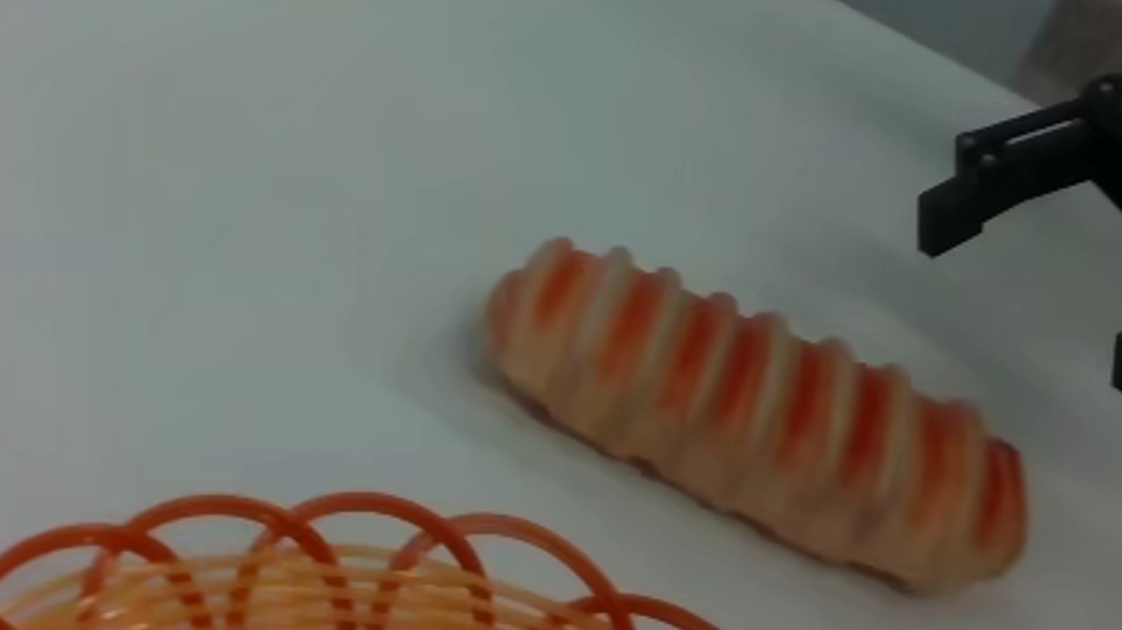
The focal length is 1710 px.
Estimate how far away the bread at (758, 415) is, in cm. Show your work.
Physical span ≈ 5.2 cm
Endpoints: (718, 510), (794, 335)
Span in the image = √((794 - 718)² + (510 - 335)²) = 191 px
Depth = focal length × physical span / span in the image = 1710 × 5.2 / 191 = 46.6 cm
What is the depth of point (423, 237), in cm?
52.2
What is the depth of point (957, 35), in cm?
88.9
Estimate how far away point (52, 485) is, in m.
0.381
